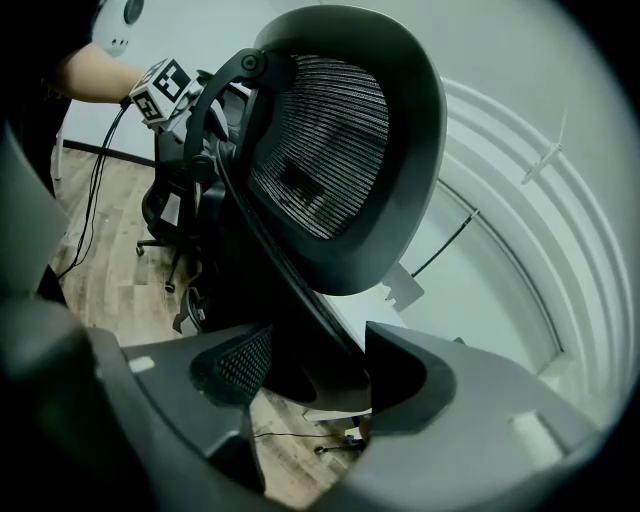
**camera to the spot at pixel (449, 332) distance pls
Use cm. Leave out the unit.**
94.2

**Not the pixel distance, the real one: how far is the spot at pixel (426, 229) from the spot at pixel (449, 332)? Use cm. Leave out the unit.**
89.7

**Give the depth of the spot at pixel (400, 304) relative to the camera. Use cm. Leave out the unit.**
94.2

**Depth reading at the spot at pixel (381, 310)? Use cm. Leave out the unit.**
84.6

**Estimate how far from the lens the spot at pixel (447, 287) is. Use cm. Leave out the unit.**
100.2

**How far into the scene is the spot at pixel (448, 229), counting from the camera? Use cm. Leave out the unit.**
102.9

